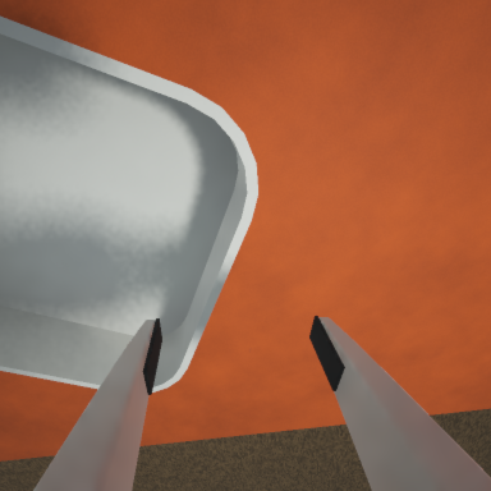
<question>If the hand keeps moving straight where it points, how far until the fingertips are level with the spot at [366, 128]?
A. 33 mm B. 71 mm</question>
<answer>B</answer>
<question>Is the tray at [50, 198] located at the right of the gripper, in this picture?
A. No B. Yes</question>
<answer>A</answer>
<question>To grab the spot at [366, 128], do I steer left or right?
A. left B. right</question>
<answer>B</answer>
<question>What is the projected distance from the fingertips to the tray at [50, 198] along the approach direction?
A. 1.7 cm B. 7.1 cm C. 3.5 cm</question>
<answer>B</answer>
